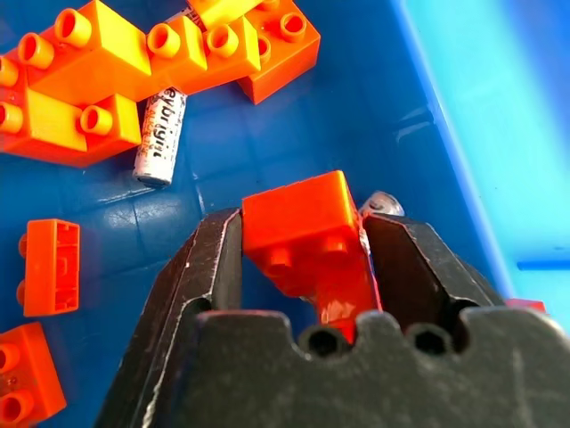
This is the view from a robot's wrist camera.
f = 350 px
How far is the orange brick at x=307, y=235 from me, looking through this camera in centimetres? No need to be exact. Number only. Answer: 9
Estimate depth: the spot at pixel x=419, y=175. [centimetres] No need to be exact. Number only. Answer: 13
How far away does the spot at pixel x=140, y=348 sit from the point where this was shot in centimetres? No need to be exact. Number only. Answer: 6
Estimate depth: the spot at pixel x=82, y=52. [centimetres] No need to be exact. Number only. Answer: 10
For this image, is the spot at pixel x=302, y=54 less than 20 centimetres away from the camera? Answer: yes
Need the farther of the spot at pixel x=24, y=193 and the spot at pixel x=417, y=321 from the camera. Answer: spot at pixel x=24, y=193
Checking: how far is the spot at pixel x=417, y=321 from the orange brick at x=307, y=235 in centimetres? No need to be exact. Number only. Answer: 3
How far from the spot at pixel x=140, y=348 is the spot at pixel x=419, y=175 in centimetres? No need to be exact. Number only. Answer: 11
